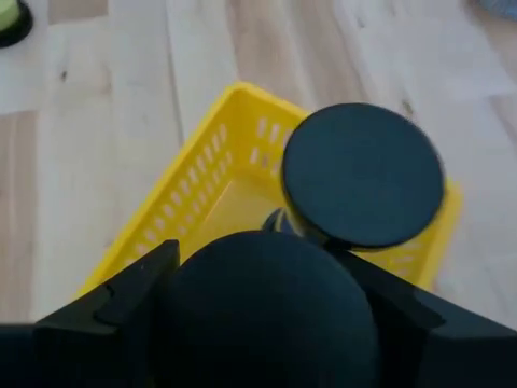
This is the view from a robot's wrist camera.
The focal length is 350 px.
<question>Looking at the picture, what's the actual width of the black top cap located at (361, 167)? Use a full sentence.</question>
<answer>The span of the black top cap located at (361, 167) from edge to edge is 4.5 cm.</answer>
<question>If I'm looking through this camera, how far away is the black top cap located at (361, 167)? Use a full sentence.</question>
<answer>Along the camera's viewing axis, the black top cap located at (361, 167) is 10.1 cm out.</answer>
